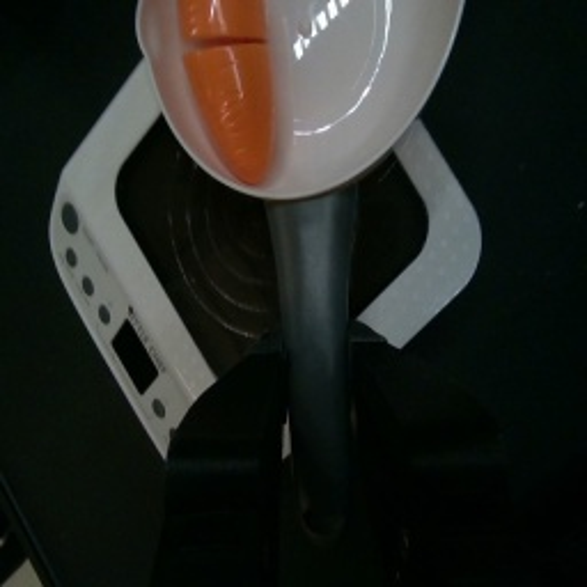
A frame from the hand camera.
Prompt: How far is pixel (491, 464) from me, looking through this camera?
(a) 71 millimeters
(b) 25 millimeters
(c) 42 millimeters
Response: a

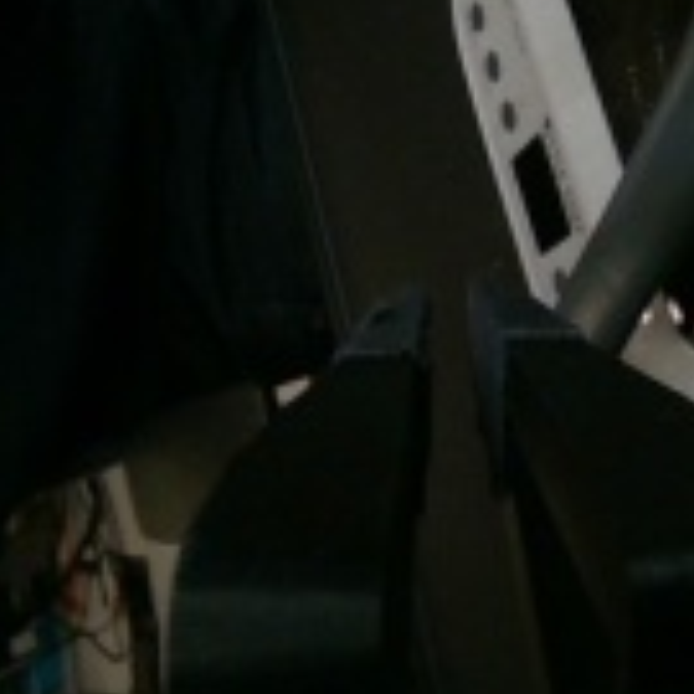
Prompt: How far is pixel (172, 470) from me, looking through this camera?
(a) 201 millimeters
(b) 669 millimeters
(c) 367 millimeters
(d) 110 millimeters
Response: b

